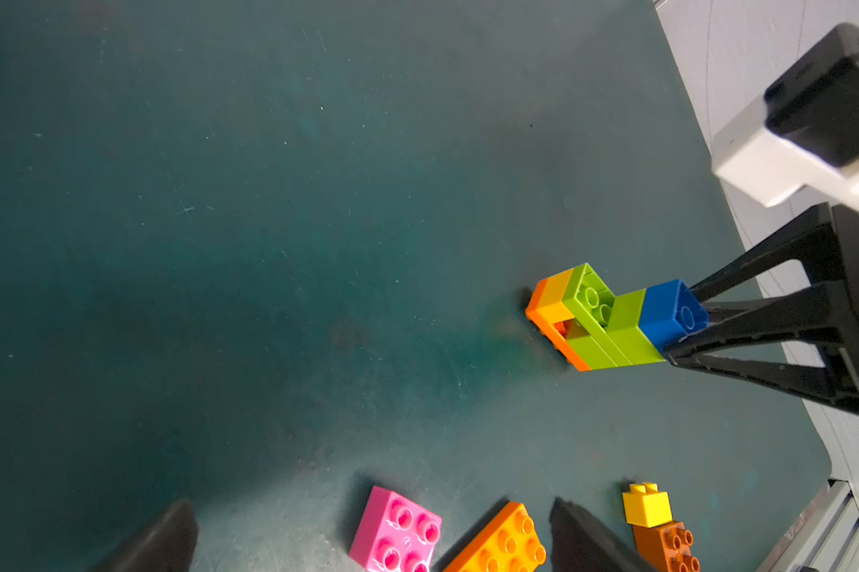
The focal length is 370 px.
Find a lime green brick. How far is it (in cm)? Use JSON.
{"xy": [631, 340], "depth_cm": 22.1}
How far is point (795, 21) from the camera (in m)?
0.452
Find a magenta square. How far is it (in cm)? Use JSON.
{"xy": [398, 534], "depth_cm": 16.3}
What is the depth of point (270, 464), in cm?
16.1
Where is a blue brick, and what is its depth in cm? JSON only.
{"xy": [675, 315], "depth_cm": 20.0}
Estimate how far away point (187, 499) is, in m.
0.145
